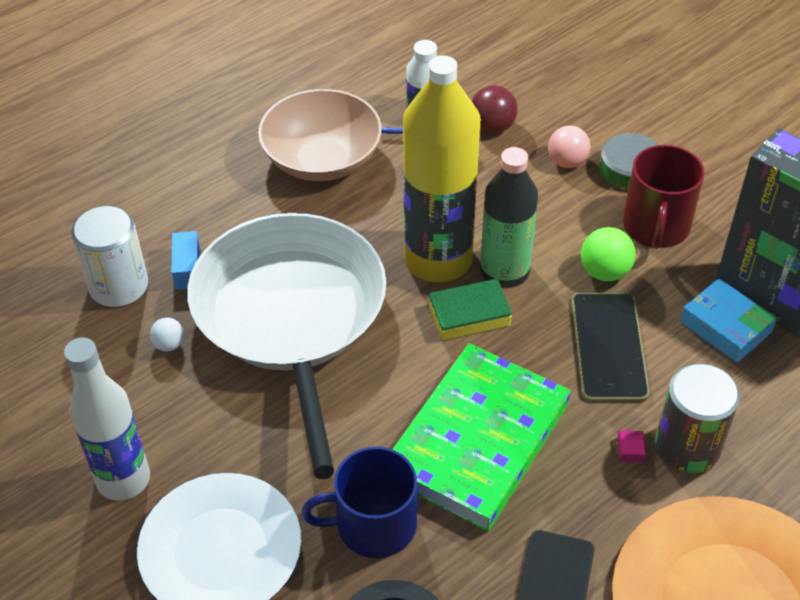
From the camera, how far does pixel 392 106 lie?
1.764 m

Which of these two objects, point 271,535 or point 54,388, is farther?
point 54,388

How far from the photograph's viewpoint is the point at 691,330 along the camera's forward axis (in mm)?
1494

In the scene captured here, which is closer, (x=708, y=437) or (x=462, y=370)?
(x=708, y=437)

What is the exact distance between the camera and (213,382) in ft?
4.755

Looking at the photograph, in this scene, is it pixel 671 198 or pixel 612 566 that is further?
pixel 671 198

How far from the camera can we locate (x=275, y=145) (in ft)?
5.524

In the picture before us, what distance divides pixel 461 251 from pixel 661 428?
0.337 meters

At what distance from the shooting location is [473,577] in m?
1.283

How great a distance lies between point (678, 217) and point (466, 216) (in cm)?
27.8

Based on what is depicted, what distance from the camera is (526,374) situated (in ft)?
4.653

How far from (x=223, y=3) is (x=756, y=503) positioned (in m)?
1.126

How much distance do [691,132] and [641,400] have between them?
48.0cm

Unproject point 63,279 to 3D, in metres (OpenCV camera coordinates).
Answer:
(-0.427, -0.026, 1.555)

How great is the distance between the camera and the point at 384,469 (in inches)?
51.86

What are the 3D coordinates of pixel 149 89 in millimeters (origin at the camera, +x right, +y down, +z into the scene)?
(-366, -308, 1792)

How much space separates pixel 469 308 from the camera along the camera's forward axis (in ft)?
4.875

